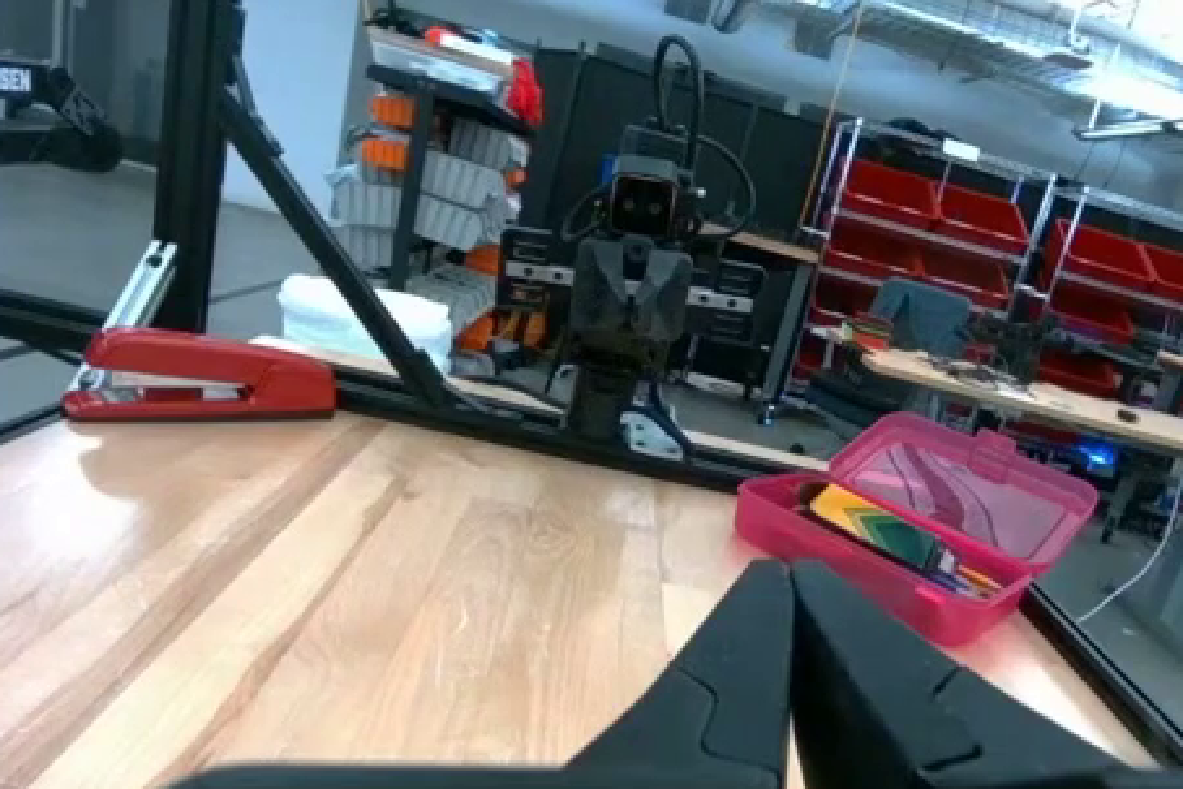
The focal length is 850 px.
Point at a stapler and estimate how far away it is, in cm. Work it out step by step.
Location: (160, 376)
Edges: (198, 335), (199, 416)
Span in the image = sqrt((199 - 198)**2 + (416 - 335)**2) = 81 px
Actual span ~ 5.9 cm
Distance from the camera = focal length * actual span / span in the image = 850 * 5.9 / 81 = 61.9 cm
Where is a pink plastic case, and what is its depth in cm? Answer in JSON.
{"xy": [1004, 506], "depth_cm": 76.8}
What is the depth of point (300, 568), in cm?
46.7
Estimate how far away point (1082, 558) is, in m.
3.58
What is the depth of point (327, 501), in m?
0.55
